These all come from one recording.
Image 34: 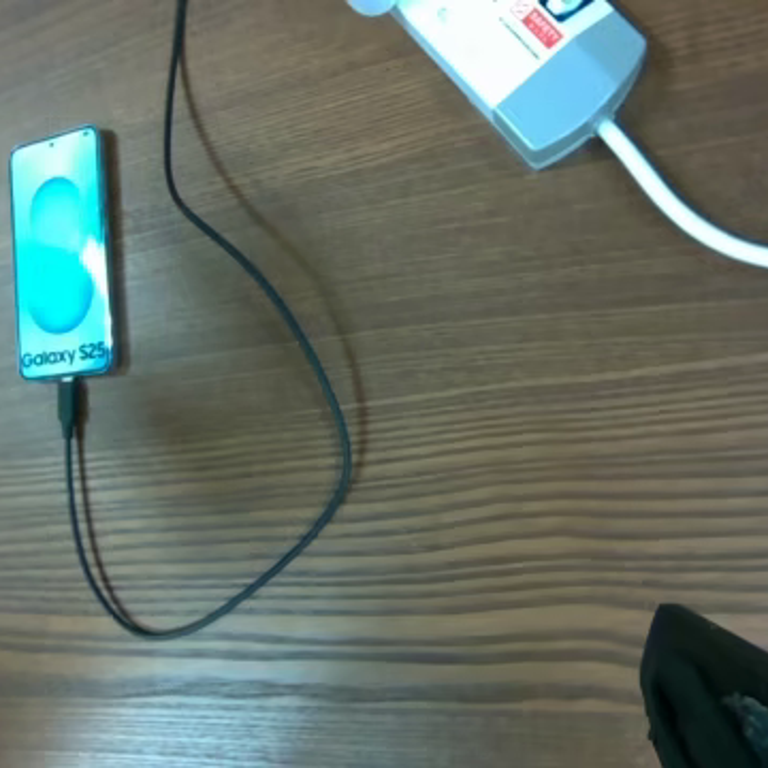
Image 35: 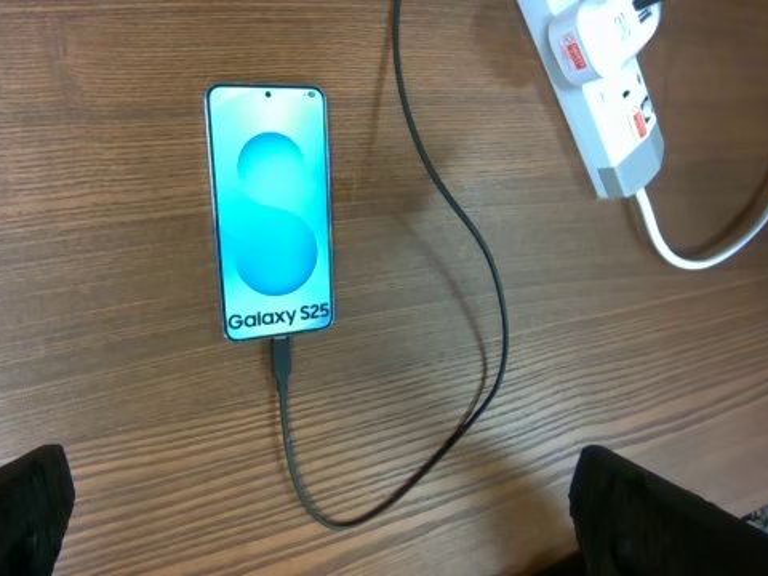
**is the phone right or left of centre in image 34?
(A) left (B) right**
(A)

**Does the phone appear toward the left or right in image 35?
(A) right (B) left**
(B)

